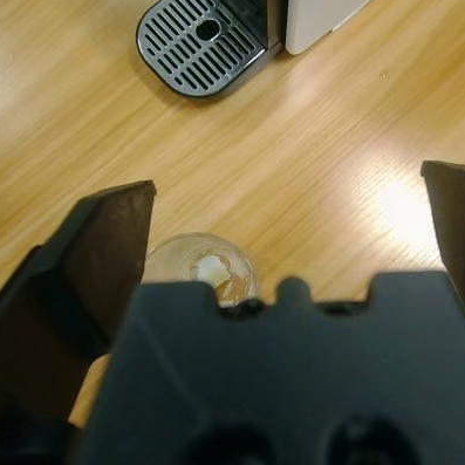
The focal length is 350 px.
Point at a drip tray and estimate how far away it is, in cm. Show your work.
Position in the image: (195, 43)
Opposite edges: (157, 4), (231, 82)
Size in the image = sqrt((231 - 157)^2 + (82 - 4)^2) = 108 px
Actual size ≈ 8.3 cm
Depth = focal length * actual size / size in the image = 350 * 8.3 / 108 = 26.9 cm
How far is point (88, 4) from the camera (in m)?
0.288
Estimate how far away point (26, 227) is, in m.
0.270
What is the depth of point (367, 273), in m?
0.280
